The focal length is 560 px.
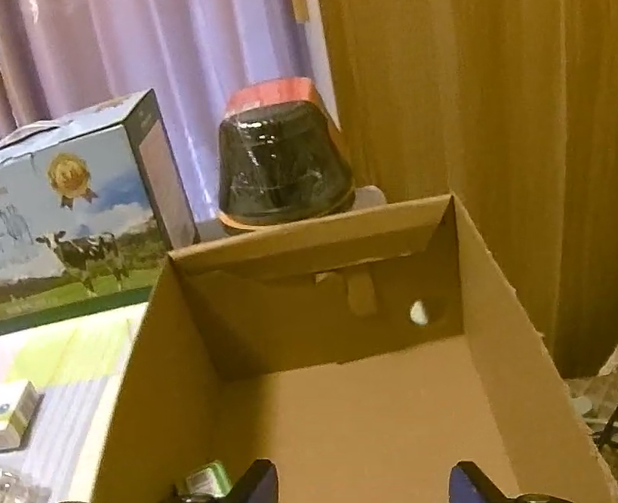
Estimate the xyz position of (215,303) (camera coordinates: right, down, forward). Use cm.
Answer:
(-6.9, 3.7, 41.5)

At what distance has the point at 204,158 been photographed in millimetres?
1434

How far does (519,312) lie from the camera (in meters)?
0.264

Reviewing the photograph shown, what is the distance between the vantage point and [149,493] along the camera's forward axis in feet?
0.893

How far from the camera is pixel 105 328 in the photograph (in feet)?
1.870

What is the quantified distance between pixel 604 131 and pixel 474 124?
19.5 cm

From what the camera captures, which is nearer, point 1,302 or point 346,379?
point 346,379

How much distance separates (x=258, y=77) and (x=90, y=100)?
457mm

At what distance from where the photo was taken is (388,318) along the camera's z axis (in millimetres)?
426

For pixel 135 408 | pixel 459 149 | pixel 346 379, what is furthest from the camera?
pixel 459 149

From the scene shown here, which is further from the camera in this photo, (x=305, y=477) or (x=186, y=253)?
(x=186, y=253)

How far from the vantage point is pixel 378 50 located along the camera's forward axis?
0.634 m

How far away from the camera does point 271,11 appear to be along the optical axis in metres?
1.309

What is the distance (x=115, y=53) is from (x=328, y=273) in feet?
4.003

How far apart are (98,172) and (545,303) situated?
668 millimetres

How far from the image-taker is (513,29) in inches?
24.54

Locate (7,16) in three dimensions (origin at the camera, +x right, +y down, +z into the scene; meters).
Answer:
(-0.799, -0.648, 1.258)
